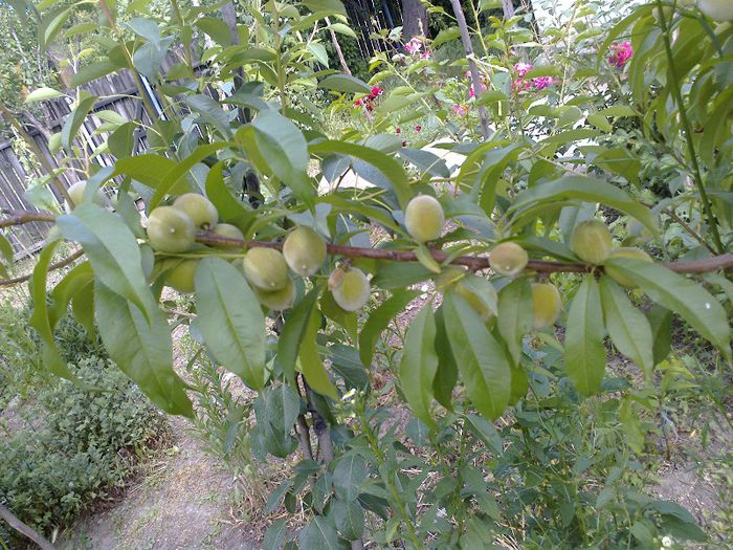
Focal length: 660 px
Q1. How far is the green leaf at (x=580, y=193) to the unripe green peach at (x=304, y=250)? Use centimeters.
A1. 21.6 centimeters.

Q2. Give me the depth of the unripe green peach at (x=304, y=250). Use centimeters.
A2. 51.5 centimeters.

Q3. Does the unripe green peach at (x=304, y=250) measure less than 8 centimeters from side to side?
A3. Yes.

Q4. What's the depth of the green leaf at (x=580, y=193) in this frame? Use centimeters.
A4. 50.3 centimeters.

